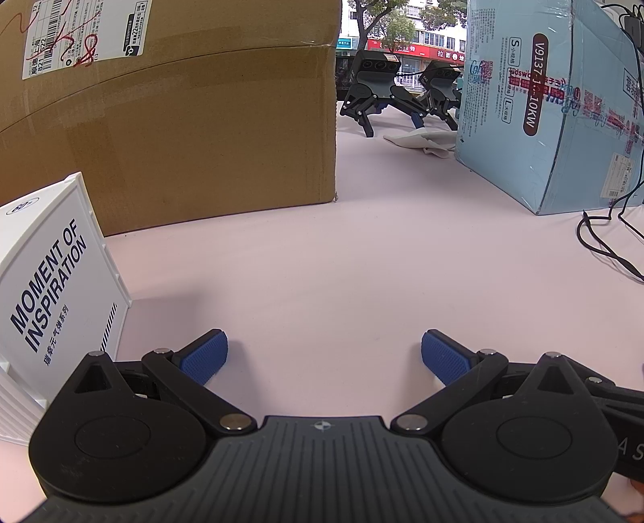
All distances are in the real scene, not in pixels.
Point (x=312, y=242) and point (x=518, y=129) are 261 mm apart.
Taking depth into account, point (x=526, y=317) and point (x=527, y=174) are 196 mm apart.
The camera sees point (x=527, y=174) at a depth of 267 mm.
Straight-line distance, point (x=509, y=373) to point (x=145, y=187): 269 mm.
